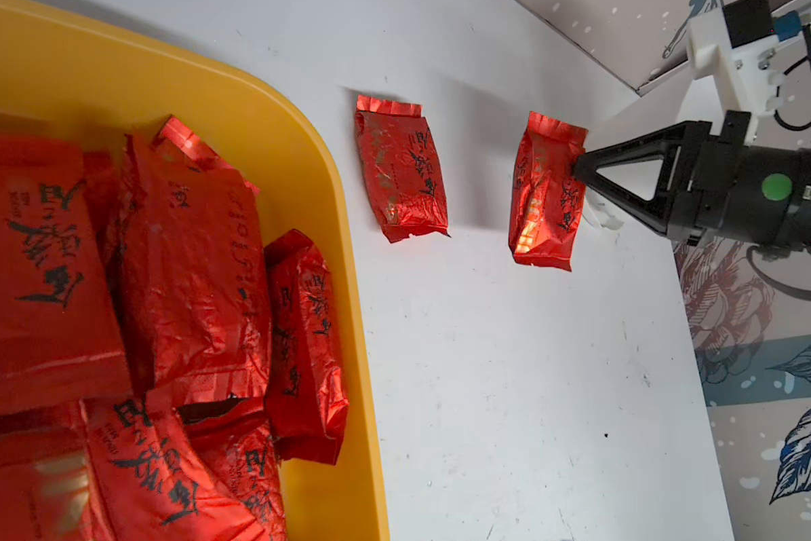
Looking at the gripper camera image, is the pinched tea bag seen at (544, 200) wider than 100 mm?
No.
Could you check if the pinched tea bag seen at (544, 200) is to the left or right of the tea bags seen at (23, 300) in this image?
right
The loose tea bag seen at (402, 175): which way does the pinched tea bag seen at (544, 200) have to move to get there, right or left?
left
If the robot picked up the pinched tea bag seen at (544, 200) and carried it to the tea bags seen at (23, 300), would that object end up farther from the camera or closer to it than where it started?
closer
in the picture, is the pinched tea bag seen at (544, 200) down or up relative to the tea bags seen at (23, 300)?
up
If the robot picked up the tea bags seen at (23, 300) and set it down at the loose tea bag seen at (402, 175), would the object move farther from the camera or closer to the camera?
farther
